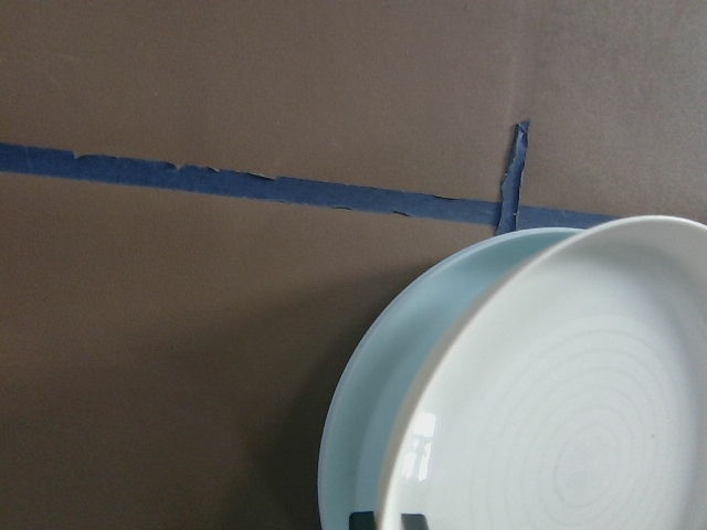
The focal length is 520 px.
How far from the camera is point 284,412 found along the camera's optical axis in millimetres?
202

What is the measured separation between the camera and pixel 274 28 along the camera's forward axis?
0.191 meters

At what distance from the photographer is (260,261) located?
0.644 ft

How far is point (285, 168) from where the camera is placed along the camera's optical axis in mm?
196

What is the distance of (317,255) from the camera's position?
201mm

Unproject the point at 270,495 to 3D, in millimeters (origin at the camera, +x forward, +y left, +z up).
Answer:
(203, 32, -86)

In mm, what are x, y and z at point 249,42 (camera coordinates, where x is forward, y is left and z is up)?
(190, 38, 85)

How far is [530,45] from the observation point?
0.213 meters

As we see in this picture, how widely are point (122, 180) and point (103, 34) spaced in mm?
50

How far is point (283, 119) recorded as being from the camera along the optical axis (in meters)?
0.194

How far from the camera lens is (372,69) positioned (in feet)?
0.657

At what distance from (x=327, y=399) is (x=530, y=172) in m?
0.125

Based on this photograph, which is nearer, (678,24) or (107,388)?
(107,388)

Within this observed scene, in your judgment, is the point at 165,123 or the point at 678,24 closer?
the point at 165,123

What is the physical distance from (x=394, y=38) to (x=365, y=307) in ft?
0.346

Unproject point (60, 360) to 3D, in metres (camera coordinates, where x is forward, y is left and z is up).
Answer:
(0.183, 0.103, -0.030)

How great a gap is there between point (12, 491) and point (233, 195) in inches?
5.14

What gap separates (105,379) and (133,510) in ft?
0.166

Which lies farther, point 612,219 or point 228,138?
point 612,219

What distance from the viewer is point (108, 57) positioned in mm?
180

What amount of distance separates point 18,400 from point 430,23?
20.6cm
